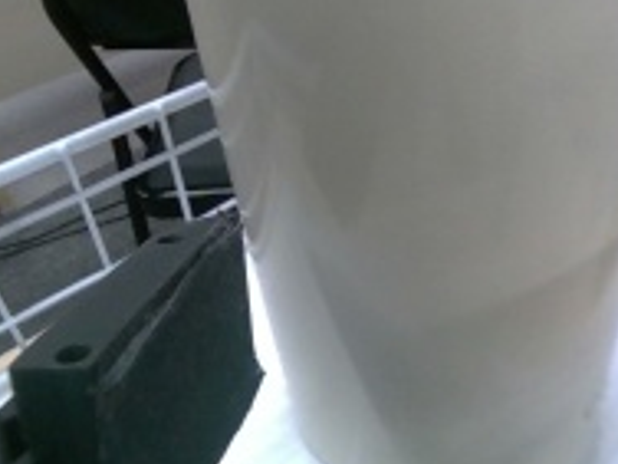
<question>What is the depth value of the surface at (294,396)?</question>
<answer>15.5 cm</answer>
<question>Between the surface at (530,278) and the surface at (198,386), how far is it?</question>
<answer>5.2 cm</answer>
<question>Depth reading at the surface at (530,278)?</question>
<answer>10.6 cm</answer>
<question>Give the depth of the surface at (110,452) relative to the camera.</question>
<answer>6.9 cm</answer>
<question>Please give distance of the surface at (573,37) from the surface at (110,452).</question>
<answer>6.6 cm</answer>
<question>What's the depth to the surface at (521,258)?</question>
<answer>10.4 cm</answer>
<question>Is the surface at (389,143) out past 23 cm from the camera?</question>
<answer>nope</answer>
